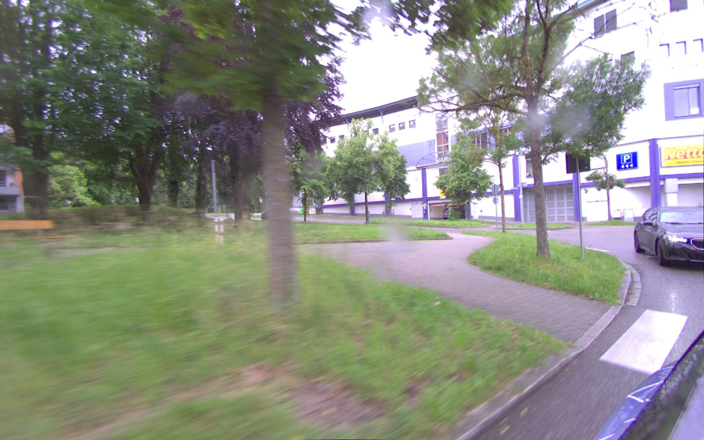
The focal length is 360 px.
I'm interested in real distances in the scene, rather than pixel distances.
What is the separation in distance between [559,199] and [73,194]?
2333 inches

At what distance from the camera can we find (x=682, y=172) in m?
34.2

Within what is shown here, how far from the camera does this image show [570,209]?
43.8 metres

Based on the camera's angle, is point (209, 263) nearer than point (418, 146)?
Yes

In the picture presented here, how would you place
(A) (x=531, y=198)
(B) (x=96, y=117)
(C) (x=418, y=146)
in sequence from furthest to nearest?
(C) (x=418, y=146) → (A) (x=531, y=198) → (B) (x=96, y=117)

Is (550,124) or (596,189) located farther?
(596,189)

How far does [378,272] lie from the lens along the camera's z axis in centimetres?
824

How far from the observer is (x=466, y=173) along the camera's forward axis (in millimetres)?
42365

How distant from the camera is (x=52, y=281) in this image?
4.07 m

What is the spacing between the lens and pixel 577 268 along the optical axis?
8296mm

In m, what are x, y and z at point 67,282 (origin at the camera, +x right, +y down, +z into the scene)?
(-3.11, 0.71, 4.05)

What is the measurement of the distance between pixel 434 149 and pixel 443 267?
49140 millimetres

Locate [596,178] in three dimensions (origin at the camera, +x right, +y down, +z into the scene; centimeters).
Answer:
(2372, -338, 3461)

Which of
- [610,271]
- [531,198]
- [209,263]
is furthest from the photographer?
[531,198]

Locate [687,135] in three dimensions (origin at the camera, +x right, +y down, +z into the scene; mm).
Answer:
(32158, -7333, 34420)

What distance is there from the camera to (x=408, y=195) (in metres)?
59.1

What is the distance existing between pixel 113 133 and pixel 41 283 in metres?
13.2

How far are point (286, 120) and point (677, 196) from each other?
144 ft

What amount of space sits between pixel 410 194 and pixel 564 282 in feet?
171

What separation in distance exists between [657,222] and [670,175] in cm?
3222

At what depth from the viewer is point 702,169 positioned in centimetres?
3403

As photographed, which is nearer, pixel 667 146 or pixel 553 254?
pixel 553 254

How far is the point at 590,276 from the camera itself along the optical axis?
763cm
